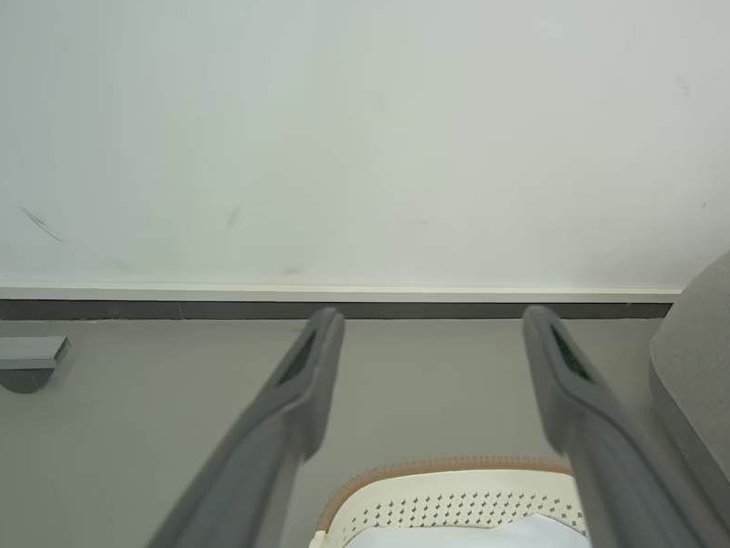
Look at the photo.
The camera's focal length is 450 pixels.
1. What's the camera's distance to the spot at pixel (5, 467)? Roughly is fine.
Approximately 23 in.
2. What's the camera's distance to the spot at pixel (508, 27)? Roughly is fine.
Approximately 22 in.
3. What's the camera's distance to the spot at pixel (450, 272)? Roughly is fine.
Approximately 30 in.
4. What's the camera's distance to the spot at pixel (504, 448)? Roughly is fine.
Approximately 24 in.
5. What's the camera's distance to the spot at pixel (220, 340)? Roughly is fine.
Approximately 30 in.
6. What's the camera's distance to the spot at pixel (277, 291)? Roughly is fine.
Approximately 30 in.
